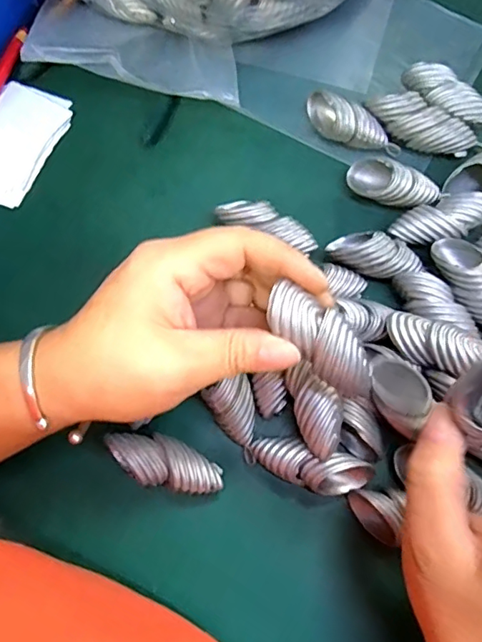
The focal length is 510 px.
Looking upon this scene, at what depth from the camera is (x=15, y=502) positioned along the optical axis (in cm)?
28.9

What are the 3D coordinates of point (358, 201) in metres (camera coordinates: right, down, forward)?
(0.078, -0.080, 0.340)

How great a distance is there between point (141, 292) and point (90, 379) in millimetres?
40

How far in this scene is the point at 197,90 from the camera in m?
0.353

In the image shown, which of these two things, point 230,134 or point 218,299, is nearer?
point 218,299

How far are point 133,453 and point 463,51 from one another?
0.357 m

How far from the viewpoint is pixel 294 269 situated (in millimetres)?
215

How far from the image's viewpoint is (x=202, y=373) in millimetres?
210

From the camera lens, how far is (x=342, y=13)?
38.2 centimetres

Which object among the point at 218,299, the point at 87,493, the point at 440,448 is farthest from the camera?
the point at 87,493

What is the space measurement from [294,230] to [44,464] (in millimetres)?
202

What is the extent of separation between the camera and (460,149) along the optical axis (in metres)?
0.334

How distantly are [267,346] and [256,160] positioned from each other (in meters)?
0.181

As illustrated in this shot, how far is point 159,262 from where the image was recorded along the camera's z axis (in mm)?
205

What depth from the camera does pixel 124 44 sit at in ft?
1.136

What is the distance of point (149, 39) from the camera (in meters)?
0.355

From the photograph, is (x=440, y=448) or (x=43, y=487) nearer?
(x=440, y=448)

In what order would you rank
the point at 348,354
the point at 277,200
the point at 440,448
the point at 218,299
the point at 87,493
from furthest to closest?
1. the point at 277,200
2. the point at 87,493
3. the point at 218,299
4. the point at 348,354
5. the point at 440,448

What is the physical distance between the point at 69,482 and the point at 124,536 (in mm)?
43

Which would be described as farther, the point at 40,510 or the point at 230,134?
the point at 230,134

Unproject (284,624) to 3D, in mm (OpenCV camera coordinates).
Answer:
(23, 163, 274)

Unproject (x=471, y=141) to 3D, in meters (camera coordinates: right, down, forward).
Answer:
(0.151, -0.117, 0.334)

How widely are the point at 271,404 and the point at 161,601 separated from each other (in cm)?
12.1
